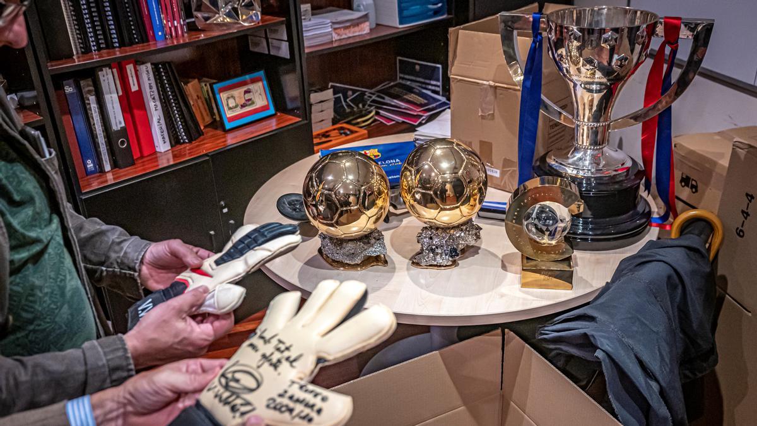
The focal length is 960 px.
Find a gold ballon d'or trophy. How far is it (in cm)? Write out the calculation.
Position in the image: (443, 199)
Opposite edges: (443, 139), (443, 267)
Size in pixels = 267 - 139 = 128 px
True size ~ 26.5 cm
Depth = focal length * true size / size in pixels = 960 * 26.5 / 128 = 198.8 cm
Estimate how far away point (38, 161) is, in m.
1.66
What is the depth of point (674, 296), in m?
1.87
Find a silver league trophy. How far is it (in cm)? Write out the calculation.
Position in the image: (595, 95)
Opposite edges: (599, 7), (606, 248)
Size in pixels = sqrt((606 - 599)**2 + (248 - 7)**2) = 241 px
True size ~ 53.1 cm
Depth = focal length * true size / size in pixels = 960 * 53.1 / 241 = 211.5 cm
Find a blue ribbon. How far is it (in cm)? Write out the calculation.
Position in the image: (665, 146)
Opposite edges: (662, 222), (670, 49)
Size in pixels = sqrt((670 - 662)**2 + (222 - 49)**2) = 173 px
True size ~ 40.1 cm
Depth = focal length * true size / size in pixels = 960 * 40.1 / 173 = 222.5 cm
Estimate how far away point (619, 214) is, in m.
2.12
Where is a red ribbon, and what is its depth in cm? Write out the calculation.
Position in the image: (653, 121)
Opposite edges: (655, 226), (665, 17)
Size in pixels = sqrt((665 - 655)**2 + (226 - 17)**2) = 209 px
True size ~ 48.7 cm
Depth = focal length * true size / size in pixels = 960 * 48.7 / 209 = 223.7 cm
